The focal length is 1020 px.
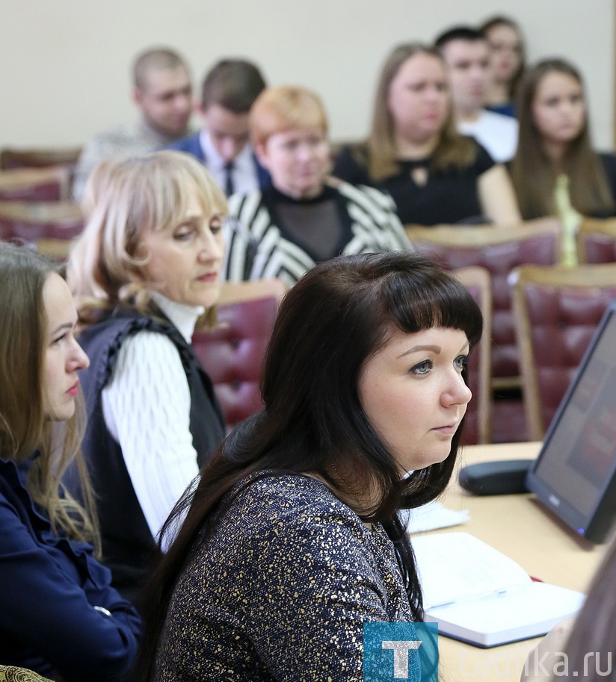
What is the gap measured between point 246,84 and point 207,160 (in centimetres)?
41

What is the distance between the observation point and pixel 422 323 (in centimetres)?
122

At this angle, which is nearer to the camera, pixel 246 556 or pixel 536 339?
pixel 246 556

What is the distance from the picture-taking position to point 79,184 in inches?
219

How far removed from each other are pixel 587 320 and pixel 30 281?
175cm

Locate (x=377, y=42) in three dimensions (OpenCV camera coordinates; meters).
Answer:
(0.52, -2.21, 7.53)

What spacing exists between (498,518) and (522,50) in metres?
6.43

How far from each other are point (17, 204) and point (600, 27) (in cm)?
530

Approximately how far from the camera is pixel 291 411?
1.21 meters

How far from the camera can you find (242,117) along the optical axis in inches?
191

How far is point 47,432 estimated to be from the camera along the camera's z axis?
5.49 feet

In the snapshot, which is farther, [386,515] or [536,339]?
[536,339]

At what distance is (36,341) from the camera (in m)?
1.58

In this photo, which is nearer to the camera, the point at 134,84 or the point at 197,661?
the point at 197,661

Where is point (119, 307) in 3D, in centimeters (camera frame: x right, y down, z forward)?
(-38, -7, 204)

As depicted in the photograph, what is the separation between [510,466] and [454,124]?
8.81 ft

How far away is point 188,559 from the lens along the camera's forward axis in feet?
3.94

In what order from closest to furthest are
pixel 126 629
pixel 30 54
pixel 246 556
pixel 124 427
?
pixel 246 556 < pixel 126 629 < pixel 124 427 < pixel 30 54

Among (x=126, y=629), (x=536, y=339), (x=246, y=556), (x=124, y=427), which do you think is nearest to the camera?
(x=246, y=556)

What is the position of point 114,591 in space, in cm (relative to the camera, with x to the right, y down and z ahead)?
(-32, 42, 170)

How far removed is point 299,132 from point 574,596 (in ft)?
7.92

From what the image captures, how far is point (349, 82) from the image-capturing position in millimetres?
7523

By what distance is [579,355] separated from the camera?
2835mm
